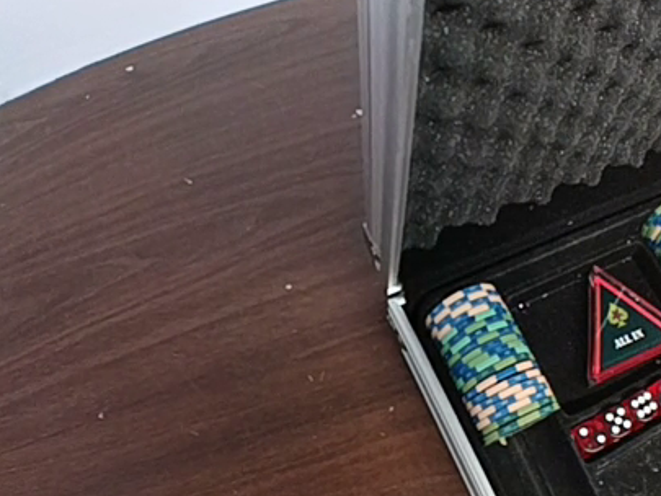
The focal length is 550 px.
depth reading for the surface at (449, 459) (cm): 24.8
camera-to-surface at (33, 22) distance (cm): 41.7
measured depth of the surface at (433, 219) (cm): 24.2
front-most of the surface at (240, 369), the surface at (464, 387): surface at (464, 387)
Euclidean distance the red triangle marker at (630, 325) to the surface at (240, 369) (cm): 21.2
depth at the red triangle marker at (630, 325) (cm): 26.2
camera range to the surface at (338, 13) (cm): 44.3
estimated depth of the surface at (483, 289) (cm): 24.7
